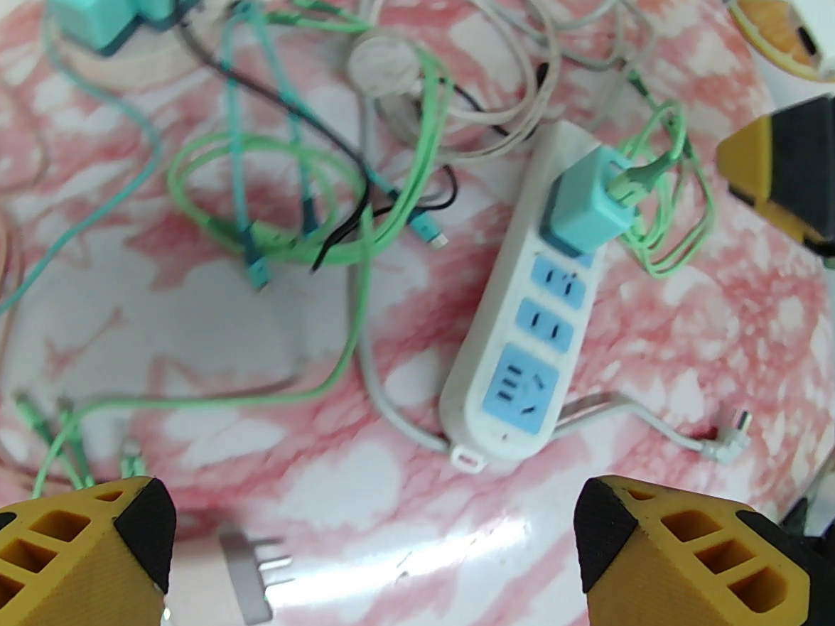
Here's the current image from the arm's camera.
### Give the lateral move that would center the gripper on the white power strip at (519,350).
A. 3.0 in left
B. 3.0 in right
B

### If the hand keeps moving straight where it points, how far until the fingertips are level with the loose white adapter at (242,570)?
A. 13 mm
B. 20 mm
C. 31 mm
C

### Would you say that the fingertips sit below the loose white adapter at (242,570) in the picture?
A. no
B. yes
A

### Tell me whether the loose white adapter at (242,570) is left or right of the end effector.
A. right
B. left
B

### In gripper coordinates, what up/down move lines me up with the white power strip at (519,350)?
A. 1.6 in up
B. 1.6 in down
B

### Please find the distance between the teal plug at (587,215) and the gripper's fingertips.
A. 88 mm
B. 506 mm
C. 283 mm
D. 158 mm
D

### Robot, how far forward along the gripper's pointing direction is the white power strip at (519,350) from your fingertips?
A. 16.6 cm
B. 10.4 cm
B

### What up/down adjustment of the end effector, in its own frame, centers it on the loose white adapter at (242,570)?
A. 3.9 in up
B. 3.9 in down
B

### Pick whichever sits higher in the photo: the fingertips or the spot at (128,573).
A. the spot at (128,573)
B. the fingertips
B

